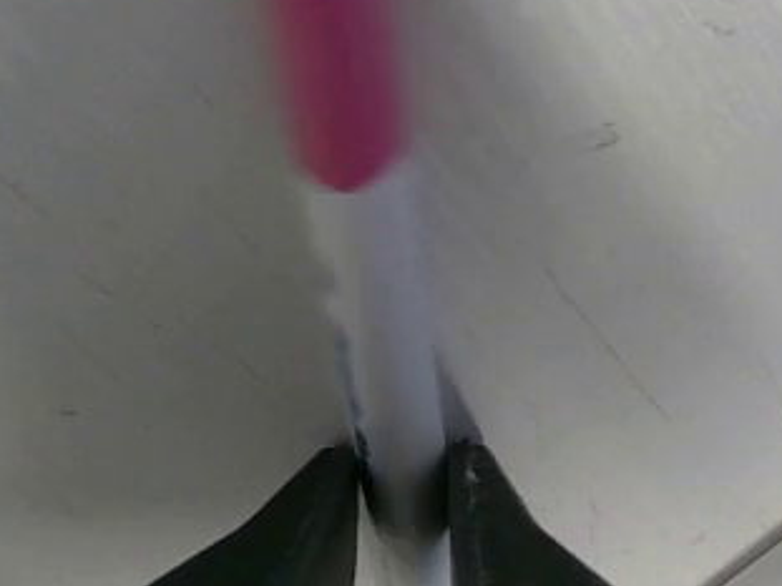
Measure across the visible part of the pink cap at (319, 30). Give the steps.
Real size ≈ 1.2 cm
Opposite edges: (277, 36), (387, 23)
Size in the image = √((387 - 277)² + (36 - 23)²) = 111 px
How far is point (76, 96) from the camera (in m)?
0.110
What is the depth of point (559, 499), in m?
0.153
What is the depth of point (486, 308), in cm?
12.9
